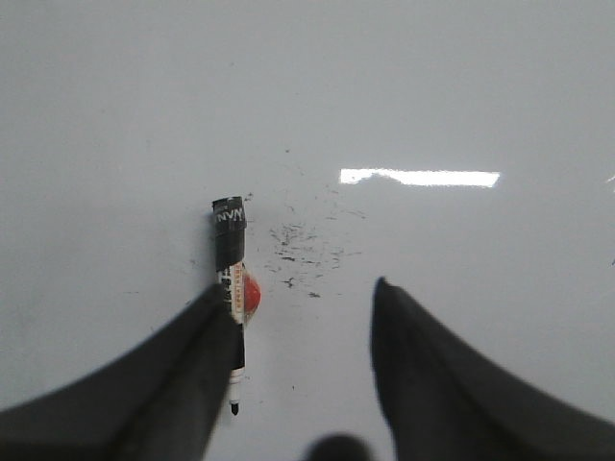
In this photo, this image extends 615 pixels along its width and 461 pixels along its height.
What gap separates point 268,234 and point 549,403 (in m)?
0.261

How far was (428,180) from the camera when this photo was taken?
0.326 metres

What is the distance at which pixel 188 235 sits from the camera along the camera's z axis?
12.70 inches

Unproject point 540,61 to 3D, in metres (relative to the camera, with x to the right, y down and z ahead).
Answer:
(0.159, -0.101, 0.326)

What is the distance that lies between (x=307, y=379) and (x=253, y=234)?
0.355 feet

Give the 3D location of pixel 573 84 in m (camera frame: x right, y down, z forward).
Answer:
(0.182, -0.086, 0.327)

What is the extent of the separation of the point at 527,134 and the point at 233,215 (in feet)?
0.685

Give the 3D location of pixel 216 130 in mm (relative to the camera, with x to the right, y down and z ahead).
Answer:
(-62, -54, 321)

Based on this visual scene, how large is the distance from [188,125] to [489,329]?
254 mm

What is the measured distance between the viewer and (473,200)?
328 mm

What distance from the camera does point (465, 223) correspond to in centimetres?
32.9

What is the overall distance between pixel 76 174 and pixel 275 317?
0.166 m

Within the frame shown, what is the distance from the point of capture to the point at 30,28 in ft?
1.046

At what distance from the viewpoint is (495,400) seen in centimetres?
7.0

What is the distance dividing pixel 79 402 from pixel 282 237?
25.6 cm

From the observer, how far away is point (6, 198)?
0.321 m

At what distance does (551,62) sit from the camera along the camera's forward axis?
0.326 meters

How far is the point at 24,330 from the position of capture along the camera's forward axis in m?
0.323
